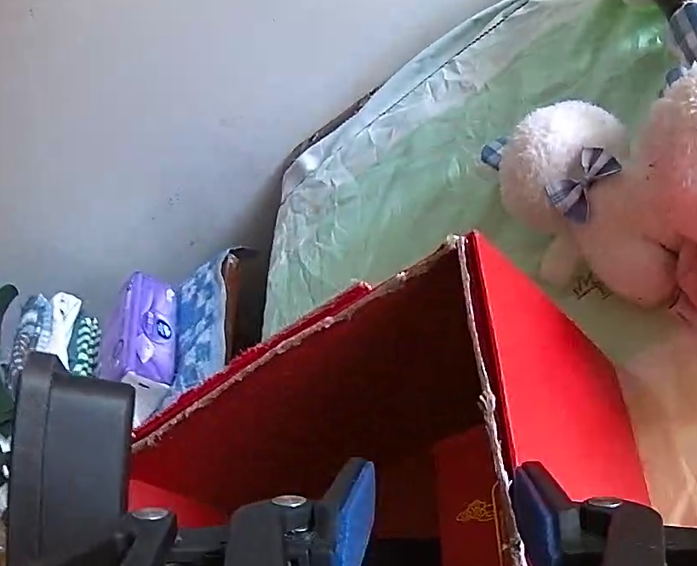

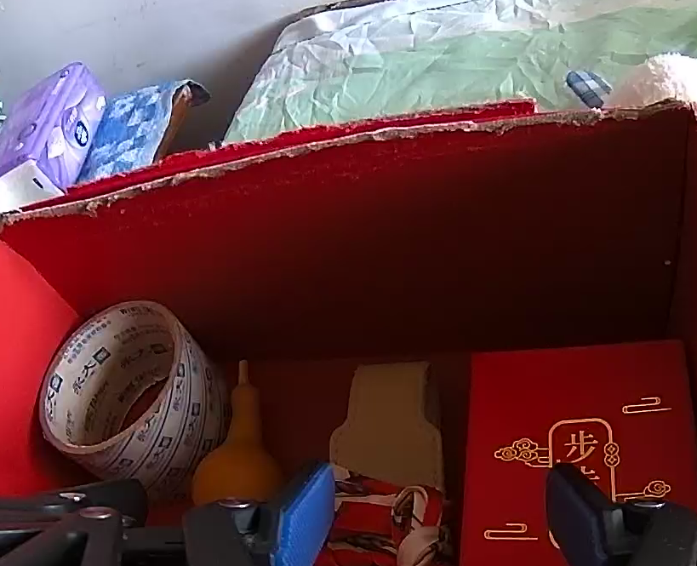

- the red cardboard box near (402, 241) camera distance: 23.5 centimetres
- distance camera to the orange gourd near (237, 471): 24.9 centimetres
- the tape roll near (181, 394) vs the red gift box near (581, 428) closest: the red gift box
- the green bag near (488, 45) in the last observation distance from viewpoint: 45.2 centimetres
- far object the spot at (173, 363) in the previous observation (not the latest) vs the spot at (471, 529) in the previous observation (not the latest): the spot at (173, 363) in the previous observation (not the latest)
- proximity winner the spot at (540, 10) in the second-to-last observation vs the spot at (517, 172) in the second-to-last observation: the spot at (517, 172) in the second-to-last observation
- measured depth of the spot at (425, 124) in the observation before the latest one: 53.2 centimetres
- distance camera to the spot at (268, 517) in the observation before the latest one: 8.6 centimetres
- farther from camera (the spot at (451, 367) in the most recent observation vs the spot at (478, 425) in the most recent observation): the spot at (451, 367) in the most recent observation
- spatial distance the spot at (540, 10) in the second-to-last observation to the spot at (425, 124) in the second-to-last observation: 14.3 centimetres
